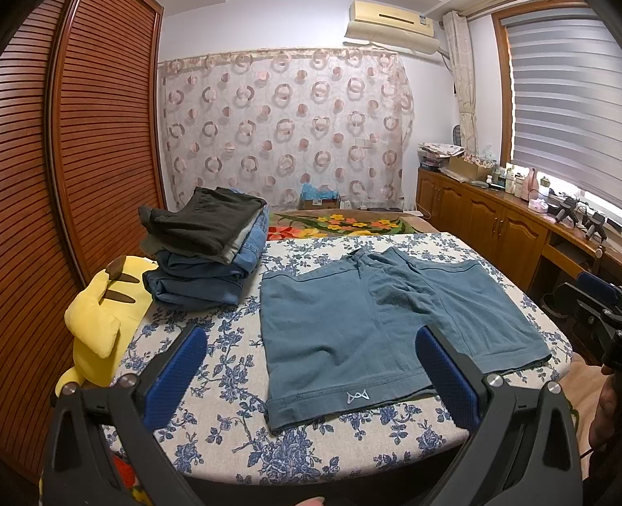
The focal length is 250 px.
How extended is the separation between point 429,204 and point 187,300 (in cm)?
224.9

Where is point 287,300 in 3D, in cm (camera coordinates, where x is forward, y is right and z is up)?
(35.6, -3.4, -6.9)

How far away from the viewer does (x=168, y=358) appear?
0.076m

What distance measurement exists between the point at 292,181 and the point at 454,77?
186.0 cm

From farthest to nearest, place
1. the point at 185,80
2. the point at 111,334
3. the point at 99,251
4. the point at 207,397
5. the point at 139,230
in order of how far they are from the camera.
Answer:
the point at 185,80, the point at 139,230, the point at 99,251, the point at 111,334, the point at 207,397

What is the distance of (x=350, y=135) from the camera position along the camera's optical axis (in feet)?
6.534

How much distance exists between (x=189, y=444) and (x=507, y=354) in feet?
1.263

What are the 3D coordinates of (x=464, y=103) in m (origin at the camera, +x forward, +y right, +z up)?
(1.598, 1.357, 1.327)

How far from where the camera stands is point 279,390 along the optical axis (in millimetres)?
210

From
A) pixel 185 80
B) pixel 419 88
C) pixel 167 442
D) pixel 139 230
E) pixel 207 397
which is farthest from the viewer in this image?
pixel 419 88

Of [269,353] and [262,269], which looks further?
[262,269]

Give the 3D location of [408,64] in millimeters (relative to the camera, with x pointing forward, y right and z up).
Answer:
(1698, 905, 1764)

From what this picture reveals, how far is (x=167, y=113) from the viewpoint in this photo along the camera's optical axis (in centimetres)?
168.3

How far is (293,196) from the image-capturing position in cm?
220.2

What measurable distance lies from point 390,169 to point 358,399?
2228 mm

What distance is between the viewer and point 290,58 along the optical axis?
1632mm

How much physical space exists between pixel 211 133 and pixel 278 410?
86.29 inches

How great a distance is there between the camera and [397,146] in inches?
79.86

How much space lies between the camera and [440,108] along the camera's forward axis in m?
1.916

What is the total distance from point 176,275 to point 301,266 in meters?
0.224

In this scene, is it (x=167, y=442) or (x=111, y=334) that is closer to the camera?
(x=167, y=442)

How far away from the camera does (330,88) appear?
5.879 ft

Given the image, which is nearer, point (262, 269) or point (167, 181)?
point (262, 269)
